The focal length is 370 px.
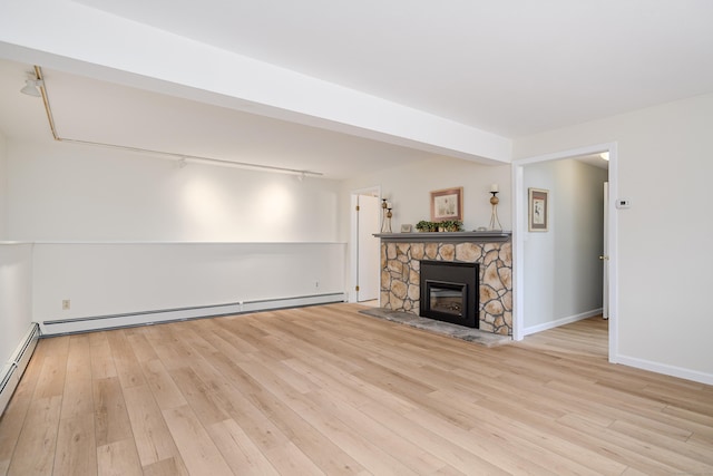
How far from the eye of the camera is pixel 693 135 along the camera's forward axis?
306 centimetres

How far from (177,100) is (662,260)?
4403 mm

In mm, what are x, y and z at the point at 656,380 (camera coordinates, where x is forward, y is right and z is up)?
(3039, 2491, -1183)

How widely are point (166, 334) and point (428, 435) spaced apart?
360 cm

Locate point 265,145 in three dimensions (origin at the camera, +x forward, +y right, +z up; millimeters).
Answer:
(4508, -1117, 1138)

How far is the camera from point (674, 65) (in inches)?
98.9

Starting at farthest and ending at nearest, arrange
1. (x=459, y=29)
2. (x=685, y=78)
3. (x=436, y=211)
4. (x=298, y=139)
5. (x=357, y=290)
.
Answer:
(x=357, y=290) → (x=436, y=211) → (x=298, y=139) → (x=685, y=78) → (x=459, y=29)

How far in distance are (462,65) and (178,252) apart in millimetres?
4581

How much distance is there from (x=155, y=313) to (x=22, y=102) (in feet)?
9.77

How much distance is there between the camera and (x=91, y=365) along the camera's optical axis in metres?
3.41

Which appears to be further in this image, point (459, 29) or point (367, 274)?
point (367, 274)

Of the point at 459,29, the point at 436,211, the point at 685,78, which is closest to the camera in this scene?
the point at 459,29

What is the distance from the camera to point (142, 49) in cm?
204

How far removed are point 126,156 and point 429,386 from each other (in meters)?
4.81

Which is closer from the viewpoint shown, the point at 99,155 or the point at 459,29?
the point at 459,29

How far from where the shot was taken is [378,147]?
457 centimetres

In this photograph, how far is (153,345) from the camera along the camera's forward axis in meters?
4.05

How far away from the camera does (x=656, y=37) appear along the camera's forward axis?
7.09ft

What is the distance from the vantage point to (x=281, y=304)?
622 cm

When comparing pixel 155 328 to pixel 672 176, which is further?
pixel 155 328

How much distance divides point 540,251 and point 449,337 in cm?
166

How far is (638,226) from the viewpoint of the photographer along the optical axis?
3.35 meters

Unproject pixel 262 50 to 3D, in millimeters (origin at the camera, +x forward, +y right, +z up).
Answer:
(2344, -602, 1198)
